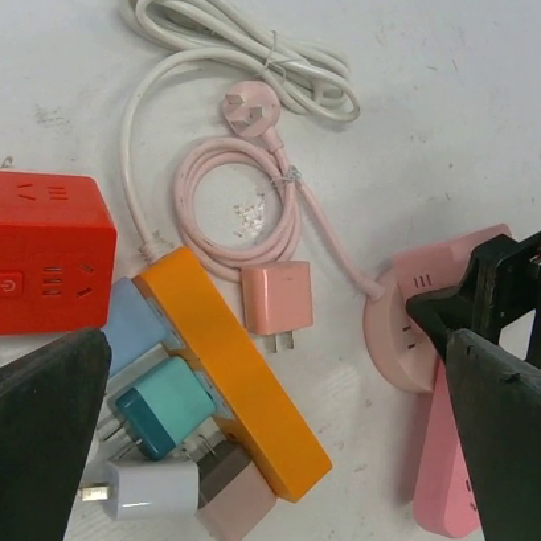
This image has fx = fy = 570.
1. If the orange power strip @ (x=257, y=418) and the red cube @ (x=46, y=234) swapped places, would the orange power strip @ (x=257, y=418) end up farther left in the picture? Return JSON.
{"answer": "yes"}
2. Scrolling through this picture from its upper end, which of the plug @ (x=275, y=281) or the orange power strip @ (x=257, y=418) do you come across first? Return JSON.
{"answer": "the plug"}
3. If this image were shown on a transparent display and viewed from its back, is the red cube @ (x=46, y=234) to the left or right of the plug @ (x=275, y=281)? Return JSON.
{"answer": "right"}
